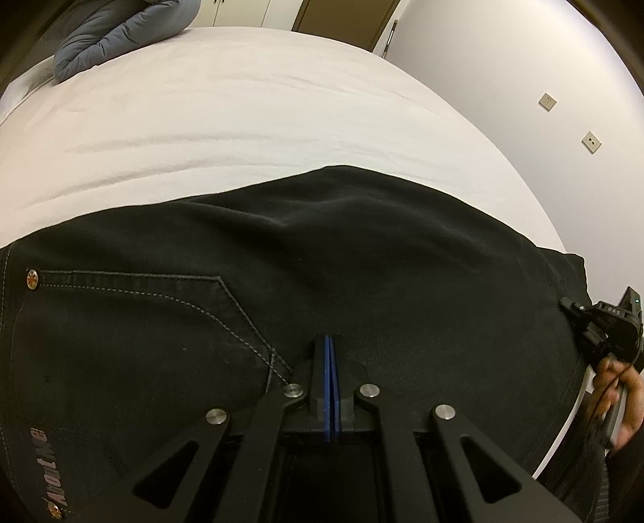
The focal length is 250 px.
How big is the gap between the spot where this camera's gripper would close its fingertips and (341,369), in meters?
0.04

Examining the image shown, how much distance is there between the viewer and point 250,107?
184mm

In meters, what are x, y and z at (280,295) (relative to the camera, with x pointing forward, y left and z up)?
(0.113, 0.019, -0.008)

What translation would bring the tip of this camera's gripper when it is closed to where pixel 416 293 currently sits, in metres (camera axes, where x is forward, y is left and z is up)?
(0.005, -0.054, 0.025)

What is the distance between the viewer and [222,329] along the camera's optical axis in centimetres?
9.8

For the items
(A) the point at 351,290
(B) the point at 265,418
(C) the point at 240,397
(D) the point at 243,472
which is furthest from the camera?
(A) the point at 351,290

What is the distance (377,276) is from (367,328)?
0.03m

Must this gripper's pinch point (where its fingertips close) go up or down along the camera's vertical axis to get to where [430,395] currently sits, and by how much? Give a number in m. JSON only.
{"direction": "down", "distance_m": 0.028}

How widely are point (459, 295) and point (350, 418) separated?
11.7cm

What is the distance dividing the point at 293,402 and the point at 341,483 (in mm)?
57

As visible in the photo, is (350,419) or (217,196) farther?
(217,196)

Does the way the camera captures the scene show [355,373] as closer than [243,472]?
No

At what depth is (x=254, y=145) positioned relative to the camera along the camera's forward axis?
6.31 inches

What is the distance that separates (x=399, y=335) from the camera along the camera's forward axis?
122mm

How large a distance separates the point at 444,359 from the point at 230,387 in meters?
0.11

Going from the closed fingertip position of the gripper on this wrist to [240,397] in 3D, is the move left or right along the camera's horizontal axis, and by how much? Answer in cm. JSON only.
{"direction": "left", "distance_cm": 3.3}

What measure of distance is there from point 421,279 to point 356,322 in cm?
5.2

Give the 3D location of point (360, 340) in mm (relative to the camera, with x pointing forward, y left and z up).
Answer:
(116, -18, -31)

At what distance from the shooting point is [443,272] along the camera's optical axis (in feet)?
0.49

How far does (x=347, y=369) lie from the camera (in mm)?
90

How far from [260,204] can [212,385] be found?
0.320 feet

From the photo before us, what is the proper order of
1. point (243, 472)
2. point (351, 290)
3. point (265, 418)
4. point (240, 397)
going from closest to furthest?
1. point (243, 472)
2. point (265, 418)
3. point (240, 397)
4. point (351, 290)

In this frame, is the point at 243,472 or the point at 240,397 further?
the point at 240,397

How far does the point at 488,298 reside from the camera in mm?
156

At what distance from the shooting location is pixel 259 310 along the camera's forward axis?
4.19 inches

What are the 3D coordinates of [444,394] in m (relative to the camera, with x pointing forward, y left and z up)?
(0.116, -0.068, -0.065)

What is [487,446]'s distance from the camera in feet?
0.15
